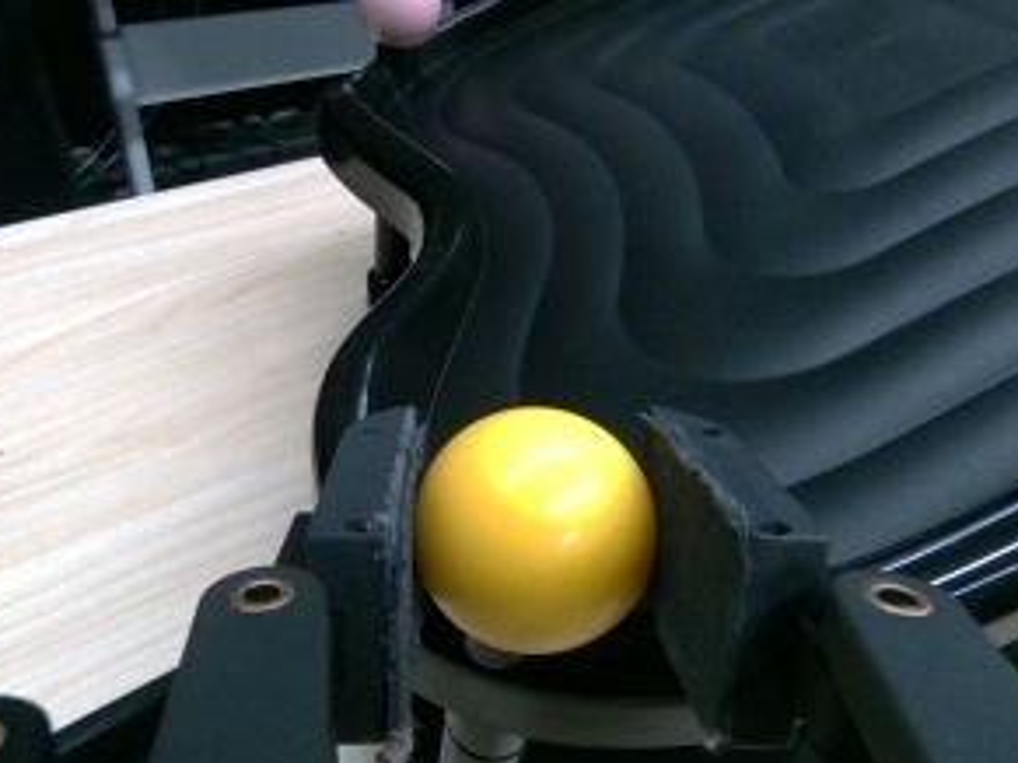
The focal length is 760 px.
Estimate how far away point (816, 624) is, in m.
0.070
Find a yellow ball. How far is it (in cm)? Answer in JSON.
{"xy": [533, 526], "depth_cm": 8.4}
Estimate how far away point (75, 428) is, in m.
0.287
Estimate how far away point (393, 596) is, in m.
0.073
